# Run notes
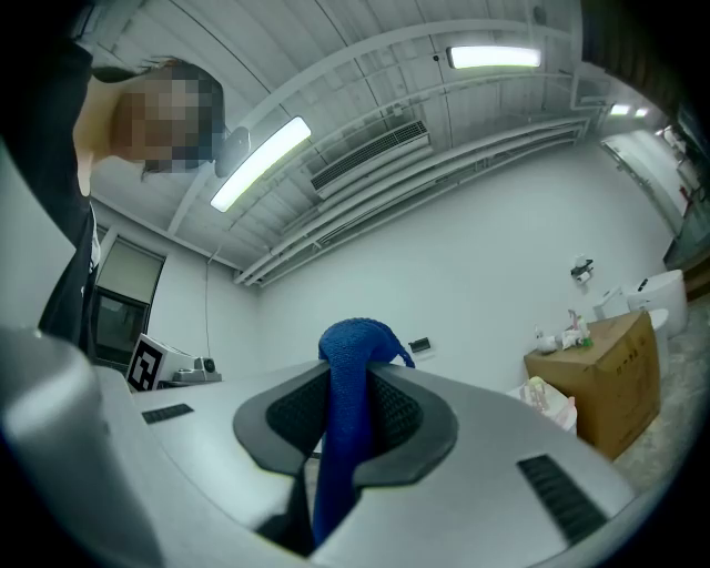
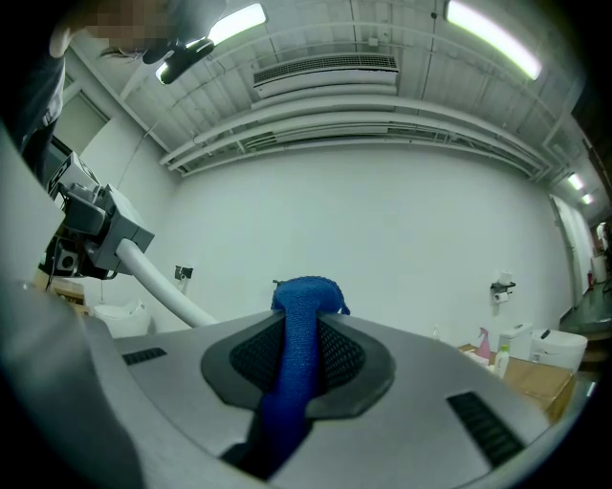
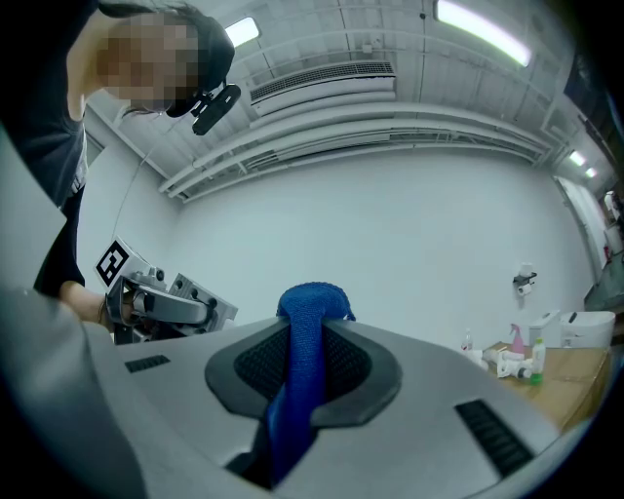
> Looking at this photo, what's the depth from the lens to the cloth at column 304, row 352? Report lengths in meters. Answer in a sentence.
The cloth at column 304, row 352 sits about 0.1 metres away.
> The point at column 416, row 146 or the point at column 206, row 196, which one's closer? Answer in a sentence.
The point at column 416, row 146 sits closer.
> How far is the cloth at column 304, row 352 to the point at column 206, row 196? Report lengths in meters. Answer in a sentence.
That's roughly 2.5 metres.
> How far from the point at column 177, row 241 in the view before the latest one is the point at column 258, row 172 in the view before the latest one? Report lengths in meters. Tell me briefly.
Approximately 1.3 metres.
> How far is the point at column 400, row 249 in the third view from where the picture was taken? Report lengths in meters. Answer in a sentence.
The point at column 400, row 249 in the third view sits about 0.9 metres away.
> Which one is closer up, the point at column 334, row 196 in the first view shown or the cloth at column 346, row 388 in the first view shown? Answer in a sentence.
That would be the cloth at column 346, row 388 in the first view shown.
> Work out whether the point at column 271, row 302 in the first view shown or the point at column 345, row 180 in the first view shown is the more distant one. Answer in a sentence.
That's the point at column 271, row 302 in the first view shown.
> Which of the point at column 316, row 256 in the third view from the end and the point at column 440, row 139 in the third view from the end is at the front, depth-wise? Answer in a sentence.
The point at column 440, row 139 in the third view from the end is nearer the lens.
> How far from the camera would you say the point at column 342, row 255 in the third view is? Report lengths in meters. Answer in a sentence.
The camera is 1.0 metres from the point at column 342, row 255 in the third view.
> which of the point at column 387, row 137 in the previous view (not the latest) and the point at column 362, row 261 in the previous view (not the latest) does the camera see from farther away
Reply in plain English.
Looks like the point at column 387, row 137 in the previous view (not the latest).
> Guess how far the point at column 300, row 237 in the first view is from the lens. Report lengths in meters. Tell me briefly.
Close to 2.1 metres.
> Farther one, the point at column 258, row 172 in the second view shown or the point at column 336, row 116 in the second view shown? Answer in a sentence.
The point at column 258, row 172 in the second view shown is the farther one.
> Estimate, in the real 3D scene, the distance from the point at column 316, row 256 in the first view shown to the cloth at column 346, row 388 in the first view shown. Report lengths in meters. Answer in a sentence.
I'd say 2.4 metres.
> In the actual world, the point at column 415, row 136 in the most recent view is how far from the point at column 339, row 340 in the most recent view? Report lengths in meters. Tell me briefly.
Roughly 2.1 metres in a straight line.
